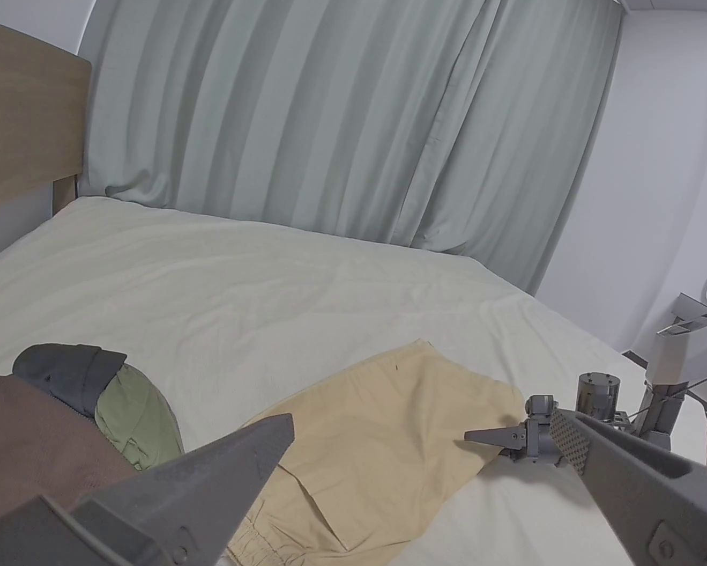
Operator: For the point at 634,239 and the point at 507,360, how much farther from the camera is the first?
(A) 89.4 inches
(B) 15.9 inches
(C) 28.3 inches
(D) 50.3 inches
Robot: C
Operator: Looking at this photo, what's the depth of the point at 535,356?
(A) 3.2 inches
(B) 6.3 inches
(C) 12.3 inches
(D) 24.0 inches
Robot: D
Operator: Where along the depth axis is the point at 202,205, counting from the camera?
(A) 41.2 inches
(B) 21.8 inches
Robot: A
Operator: What is the distance between the camera and the point at 581,161?
(A) 29.5 inches
(B) 59.3 inches
Robot: B
Operator: Which is farther away in this picture, the point at 471,77 or the point at 629,216?
(A) the point at 471,77
(B) the point at 629,216
Robot: B
